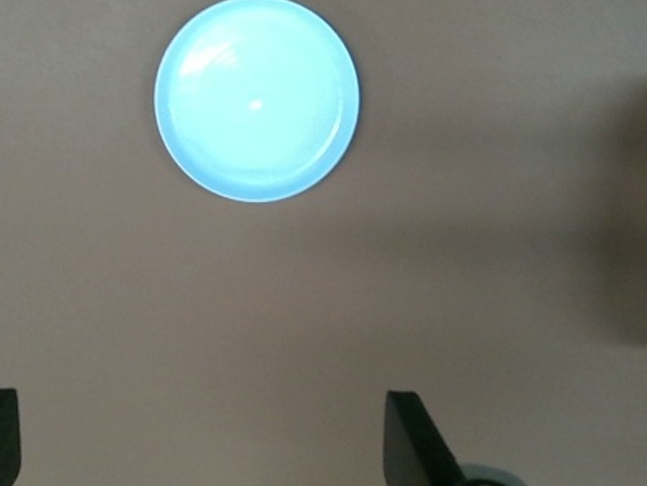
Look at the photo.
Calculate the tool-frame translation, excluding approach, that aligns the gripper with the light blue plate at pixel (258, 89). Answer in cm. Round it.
Go 3 cm right and 12 cm up.
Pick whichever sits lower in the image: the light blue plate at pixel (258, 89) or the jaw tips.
The jaw tips are lower in the image.
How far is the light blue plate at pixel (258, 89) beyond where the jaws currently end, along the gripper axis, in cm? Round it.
Approx. 42 cm.
